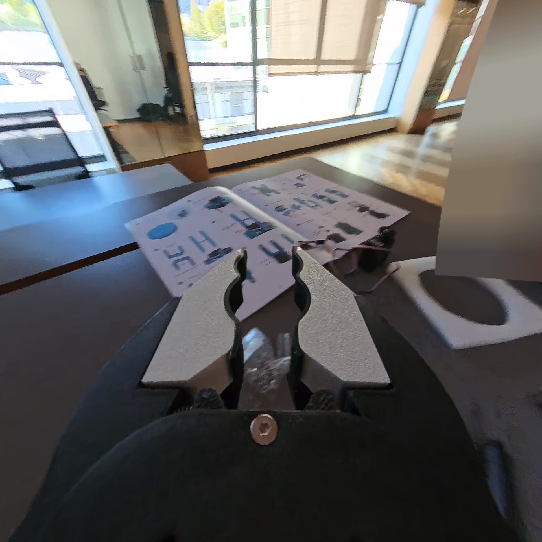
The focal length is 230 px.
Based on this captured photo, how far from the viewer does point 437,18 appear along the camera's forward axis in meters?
4.03

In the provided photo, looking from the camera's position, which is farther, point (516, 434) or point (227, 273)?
point (516, 434)

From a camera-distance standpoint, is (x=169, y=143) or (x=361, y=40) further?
(x=361, y=40)

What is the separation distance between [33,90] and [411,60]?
613.4cm

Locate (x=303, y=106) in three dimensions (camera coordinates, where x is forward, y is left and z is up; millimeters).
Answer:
(3904, -550, 2833)

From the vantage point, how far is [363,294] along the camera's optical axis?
0.27m

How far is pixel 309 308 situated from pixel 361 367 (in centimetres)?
2.8

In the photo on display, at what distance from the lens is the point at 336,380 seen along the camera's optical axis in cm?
6.4

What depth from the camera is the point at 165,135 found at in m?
2.40

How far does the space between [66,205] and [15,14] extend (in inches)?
84.70

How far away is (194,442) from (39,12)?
11.467 ft

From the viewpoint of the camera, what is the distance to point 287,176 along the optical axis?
540 millimetres

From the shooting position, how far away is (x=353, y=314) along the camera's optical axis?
8.5 centimetres

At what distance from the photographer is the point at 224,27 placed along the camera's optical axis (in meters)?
2.72

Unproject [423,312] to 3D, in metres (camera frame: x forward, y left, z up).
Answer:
(0.254, -0.170, -0.046)

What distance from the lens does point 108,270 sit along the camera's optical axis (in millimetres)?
299

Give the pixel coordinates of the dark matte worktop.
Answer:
(73, 338)

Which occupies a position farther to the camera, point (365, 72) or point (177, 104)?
point (365, 72)
